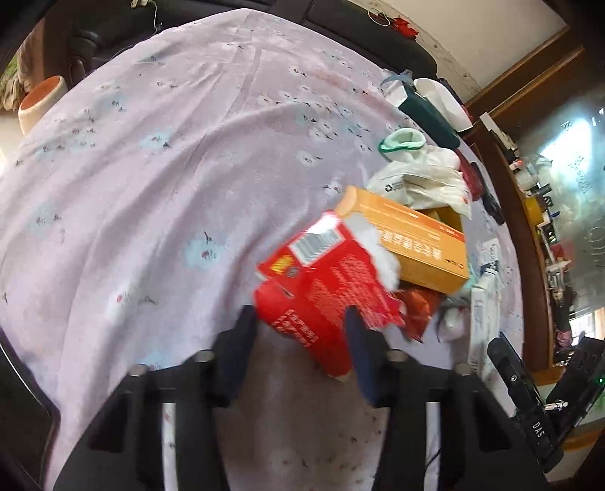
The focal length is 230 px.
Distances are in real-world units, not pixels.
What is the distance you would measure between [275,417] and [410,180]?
0.712ft

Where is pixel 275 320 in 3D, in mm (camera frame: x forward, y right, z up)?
(115, -13, -35)

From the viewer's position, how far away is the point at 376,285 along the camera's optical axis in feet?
0.40

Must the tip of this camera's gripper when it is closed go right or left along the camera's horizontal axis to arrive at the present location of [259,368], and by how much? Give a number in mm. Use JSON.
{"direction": "left", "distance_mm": 23}

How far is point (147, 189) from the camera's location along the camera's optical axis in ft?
0.39

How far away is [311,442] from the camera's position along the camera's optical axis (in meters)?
0.11

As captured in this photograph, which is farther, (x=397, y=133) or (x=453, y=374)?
(x=397, y=133)

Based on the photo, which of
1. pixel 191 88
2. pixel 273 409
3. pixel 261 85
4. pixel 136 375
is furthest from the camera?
pixel 261 85

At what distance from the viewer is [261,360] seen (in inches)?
4.64

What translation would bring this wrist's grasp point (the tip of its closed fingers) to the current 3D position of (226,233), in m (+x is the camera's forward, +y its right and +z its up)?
(0.004, -0.045, 0.046)

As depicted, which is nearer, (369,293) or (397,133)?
(369,293)

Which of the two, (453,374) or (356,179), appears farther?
(356,179)

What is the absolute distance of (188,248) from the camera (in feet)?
0.40

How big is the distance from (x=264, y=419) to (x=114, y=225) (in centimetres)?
14.0

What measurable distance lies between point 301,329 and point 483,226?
0.45 metres

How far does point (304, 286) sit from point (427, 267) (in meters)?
0.09

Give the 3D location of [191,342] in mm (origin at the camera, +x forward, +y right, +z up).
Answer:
(103, -56, -47)

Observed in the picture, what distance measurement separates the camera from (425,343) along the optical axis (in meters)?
0.18

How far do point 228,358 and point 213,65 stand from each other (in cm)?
27.7

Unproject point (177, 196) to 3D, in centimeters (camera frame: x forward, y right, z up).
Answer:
(12.6, -7.7, 3.4)

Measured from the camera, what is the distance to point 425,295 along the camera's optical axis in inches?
6.18

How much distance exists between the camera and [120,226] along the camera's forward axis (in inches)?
4.08

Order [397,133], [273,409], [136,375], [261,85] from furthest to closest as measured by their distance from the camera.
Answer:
1. [397,133]
2. [261,85]
3. [273,409]
4. [136,375]

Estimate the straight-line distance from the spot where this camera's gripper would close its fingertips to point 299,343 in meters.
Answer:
0.02

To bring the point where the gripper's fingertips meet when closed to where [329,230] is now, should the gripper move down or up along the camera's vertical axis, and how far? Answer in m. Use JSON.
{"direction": "up", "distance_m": 0.045}

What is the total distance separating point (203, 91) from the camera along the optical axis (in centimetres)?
16.4

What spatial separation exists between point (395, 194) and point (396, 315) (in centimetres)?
11.3
